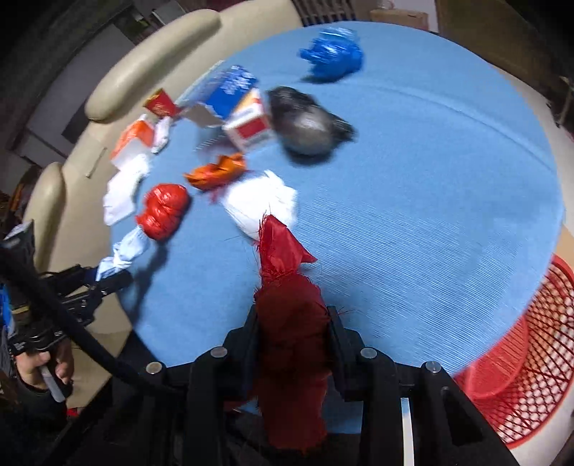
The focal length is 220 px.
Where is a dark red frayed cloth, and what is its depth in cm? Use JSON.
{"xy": [291, 309], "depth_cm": 9.7}
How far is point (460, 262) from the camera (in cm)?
10.9
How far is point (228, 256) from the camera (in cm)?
17.7
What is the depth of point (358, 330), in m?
0.12
